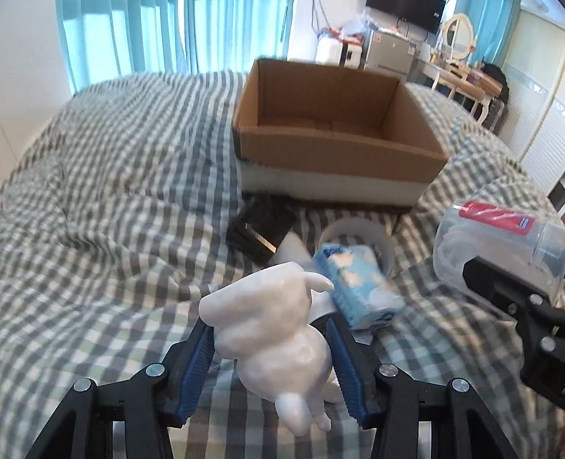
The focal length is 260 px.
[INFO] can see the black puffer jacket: no
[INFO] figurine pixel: (272,329)
